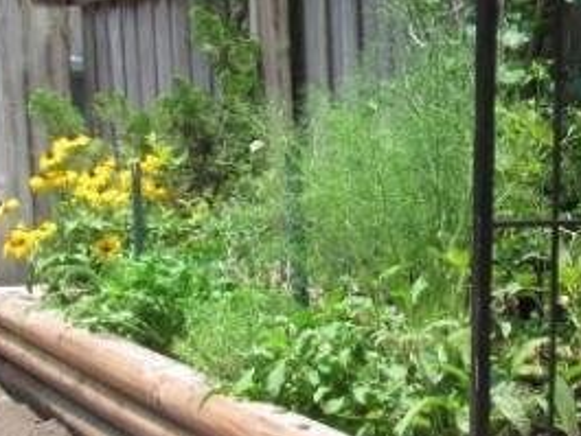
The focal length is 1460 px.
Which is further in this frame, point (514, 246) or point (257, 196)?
point (257, 196)

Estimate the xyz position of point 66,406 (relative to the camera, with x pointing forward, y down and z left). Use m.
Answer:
(5.22, 0.66, 0.78)

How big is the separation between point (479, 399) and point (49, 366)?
9.60 ft

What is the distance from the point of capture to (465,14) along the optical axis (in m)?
4.03

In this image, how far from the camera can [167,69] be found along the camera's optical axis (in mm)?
7220

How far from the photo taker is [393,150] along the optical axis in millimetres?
3799

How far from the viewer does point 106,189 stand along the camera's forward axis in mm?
6199

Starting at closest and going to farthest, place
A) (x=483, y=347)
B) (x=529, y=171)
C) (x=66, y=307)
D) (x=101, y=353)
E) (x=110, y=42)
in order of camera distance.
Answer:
(x=483, y=347)
(x=529, y=171)
(x=101, y=353)
(x=66, y=307)
(x=110, y=42)

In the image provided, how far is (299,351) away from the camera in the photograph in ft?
11.8

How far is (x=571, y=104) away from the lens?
12.0 feet

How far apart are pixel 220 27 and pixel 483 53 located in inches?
132

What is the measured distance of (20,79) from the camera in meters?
8.12

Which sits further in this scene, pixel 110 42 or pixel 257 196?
pixel 110 42

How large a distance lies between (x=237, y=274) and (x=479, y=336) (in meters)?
2.50

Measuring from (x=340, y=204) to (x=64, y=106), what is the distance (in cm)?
332

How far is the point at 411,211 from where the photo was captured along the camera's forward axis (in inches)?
148

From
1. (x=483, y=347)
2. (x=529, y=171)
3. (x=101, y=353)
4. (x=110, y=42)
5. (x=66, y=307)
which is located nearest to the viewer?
(x=483, y=347)

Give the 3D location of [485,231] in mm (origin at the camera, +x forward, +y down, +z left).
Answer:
(2634, 24, -353)

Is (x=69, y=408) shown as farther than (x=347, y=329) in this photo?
Yes

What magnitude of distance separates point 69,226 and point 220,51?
0.94 metres

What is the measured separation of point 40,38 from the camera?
8.16m

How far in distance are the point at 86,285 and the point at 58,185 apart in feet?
2.62

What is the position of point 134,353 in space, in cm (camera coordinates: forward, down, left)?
(446, 41, 46)
